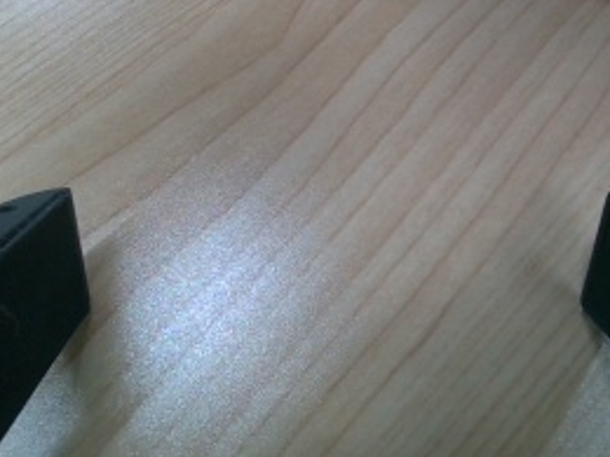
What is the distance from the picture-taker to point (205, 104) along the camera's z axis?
4.53 inches

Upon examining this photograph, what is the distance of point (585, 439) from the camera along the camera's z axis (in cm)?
9.1

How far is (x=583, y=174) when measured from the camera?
11.1cm

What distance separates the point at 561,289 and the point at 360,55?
69 millimetres

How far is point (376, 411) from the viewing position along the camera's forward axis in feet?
0.302

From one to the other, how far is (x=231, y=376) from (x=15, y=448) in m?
0.039

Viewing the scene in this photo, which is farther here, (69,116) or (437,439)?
(69,116)

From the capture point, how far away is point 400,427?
0.091 m

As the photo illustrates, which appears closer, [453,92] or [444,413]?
[444,413]

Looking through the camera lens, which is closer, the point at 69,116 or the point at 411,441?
the point at 411,441

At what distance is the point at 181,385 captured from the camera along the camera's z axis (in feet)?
0.304

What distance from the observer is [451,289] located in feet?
0.330

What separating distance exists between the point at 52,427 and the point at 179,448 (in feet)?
0.075

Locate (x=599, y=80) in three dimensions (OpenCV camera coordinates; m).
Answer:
(0.070, -0.035, 0.120)

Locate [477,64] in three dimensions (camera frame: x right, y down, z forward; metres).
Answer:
(0.041, -0.039, 0.121)

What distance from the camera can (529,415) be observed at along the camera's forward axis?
9.2cm

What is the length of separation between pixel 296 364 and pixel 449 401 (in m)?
0.028

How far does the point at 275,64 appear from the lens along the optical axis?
0.120 m

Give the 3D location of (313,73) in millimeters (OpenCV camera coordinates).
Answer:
(2, -37, 119)

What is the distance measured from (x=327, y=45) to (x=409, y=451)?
0.090 metres
